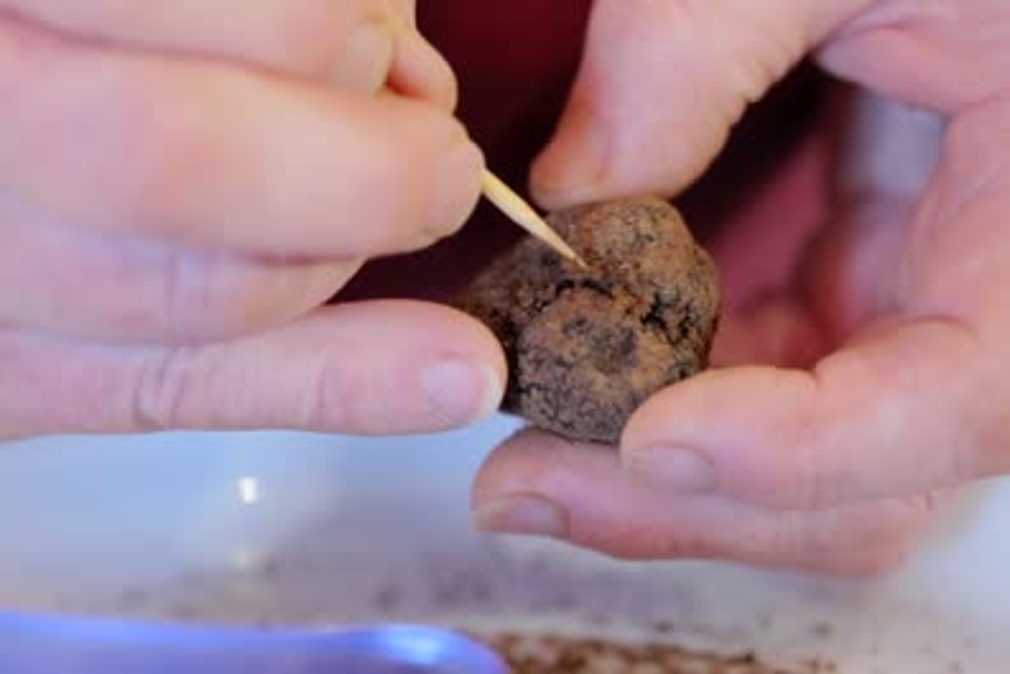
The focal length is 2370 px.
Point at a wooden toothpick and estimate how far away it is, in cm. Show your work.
Position in the image: (526, 215)
Edges: (485, 179), (585, 266)
Span in pixels = sqrt((585 - 485)**2 + (266 - 179)**2) = 133 px
Actual span ~ 1.6 cm
Distance = focal length * actual span / span in pixels = 2370 * 1.6 / 133 = 28.5 cm
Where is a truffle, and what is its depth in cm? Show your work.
Position in the image: (600, 315)
Edges: (503, 402), (692, 238)
Span in pixels = sqrt((692 - 503)**2 + (402 - 238)**2) = 250 px
Actual span ~ 3.2 cm
Distance = focal length * actual span / span in pixels = 2370 * 3.2 / 250 = 30.3 cm
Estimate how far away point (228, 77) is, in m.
0.250
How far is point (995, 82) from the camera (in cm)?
34.2
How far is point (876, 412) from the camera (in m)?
0.299
